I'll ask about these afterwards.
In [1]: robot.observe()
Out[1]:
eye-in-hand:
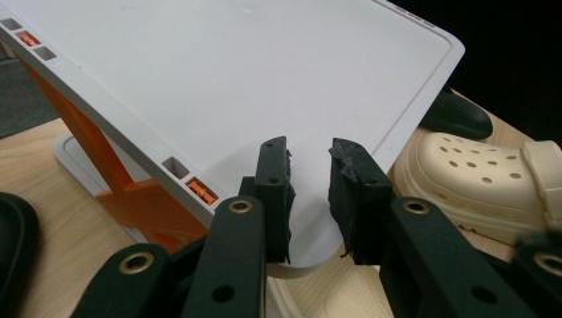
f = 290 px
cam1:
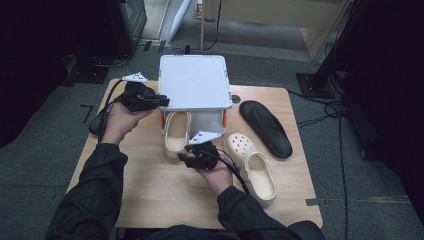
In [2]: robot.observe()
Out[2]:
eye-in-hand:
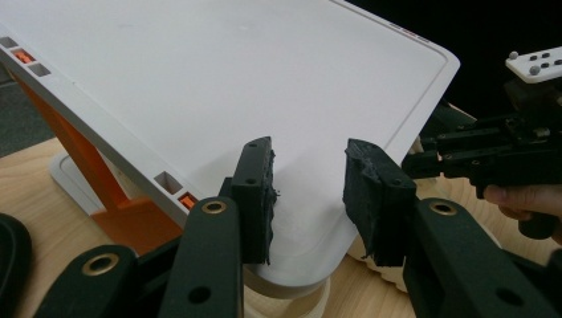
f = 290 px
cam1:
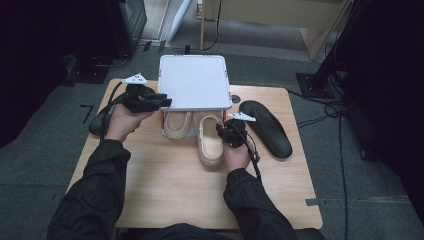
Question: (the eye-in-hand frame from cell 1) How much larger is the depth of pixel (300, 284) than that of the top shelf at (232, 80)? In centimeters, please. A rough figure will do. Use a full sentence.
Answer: The depth of pixel (300, 284) exceeds that of the top shelf at (232, 80) by 11 cm.

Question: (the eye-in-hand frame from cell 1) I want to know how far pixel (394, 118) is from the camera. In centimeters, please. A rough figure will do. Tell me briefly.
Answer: The distance from the camera to pixel (394, 118) is 15 cm.

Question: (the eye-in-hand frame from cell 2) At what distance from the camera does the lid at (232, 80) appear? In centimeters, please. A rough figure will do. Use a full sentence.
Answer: The image puts the lid at (232, 80) at a depth of 15 cm.

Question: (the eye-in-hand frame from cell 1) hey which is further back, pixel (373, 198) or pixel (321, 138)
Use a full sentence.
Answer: Of pixel (373, 198) and pixel (321, 138), the one with the larger depth is pixel (321, 138).

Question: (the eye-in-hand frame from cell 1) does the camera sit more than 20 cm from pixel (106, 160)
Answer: No

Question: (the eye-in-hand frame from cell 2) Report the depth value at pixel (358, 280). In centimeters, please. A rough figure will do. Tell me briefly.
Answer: The z-distance from the camera to pixel (358, 280) is 27 cm.

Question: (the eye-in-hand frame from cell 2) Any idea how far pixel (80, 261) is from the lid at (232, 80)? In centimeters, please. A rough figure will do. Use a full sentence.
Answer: The direct distance between pixel (80, 261) and the lid at (232, 80) works out to 12 cm.

